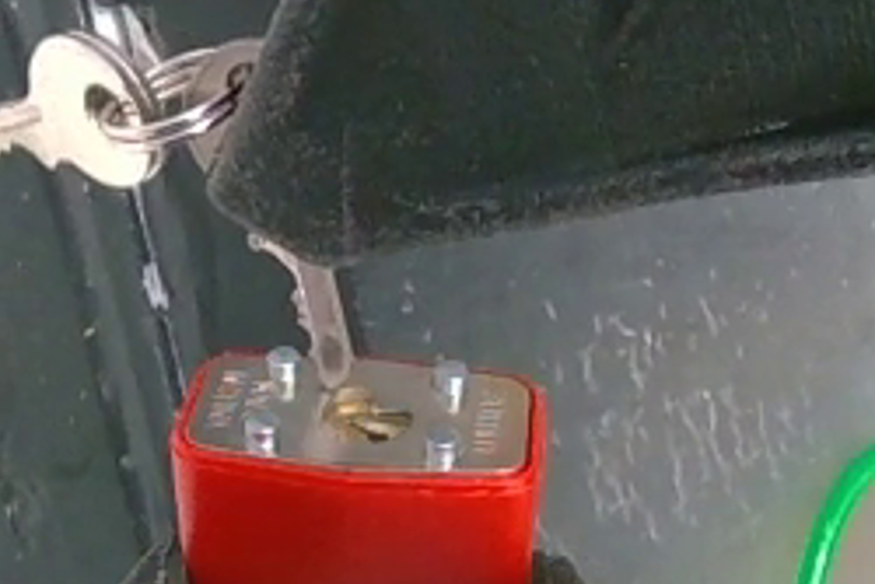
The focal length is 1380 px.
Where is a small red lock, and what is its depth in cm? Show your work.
Position in the image: (355, 515)
Opposite edges: (180, 518), (529, 546)
Apparent size = √((529 − 180)² + (546 − 518)²) = 350 px
True size ≈ 3.2 cm
Depth = focal length × true size / apparent size = 1380 × 3.2 / 350 = 12.6 cm
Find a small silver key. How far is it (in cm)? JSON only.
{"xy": [82, 71], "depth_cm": 11.7}
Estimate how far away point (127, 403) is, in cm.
32.9
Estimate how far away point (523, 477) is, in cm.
12.0
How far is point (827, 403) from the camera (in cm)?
57.4
